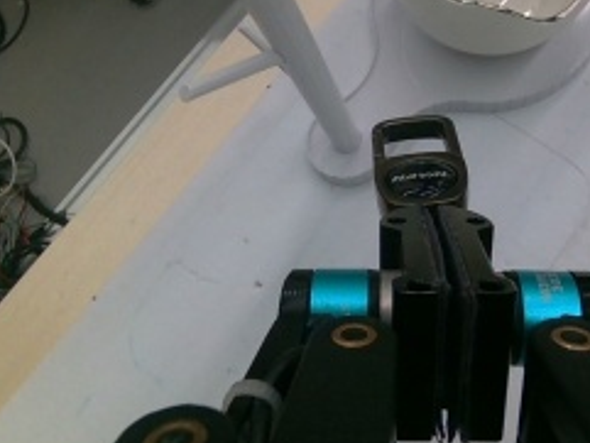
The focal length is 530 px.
Quick one: depth of point 515,47 (inches)?
12.2
What's the range from the camera to the dark key fob seen at 419,170 (inches)?
6.3
Out of point 8,392 and point 525,316, which is closer in?
point 525,316
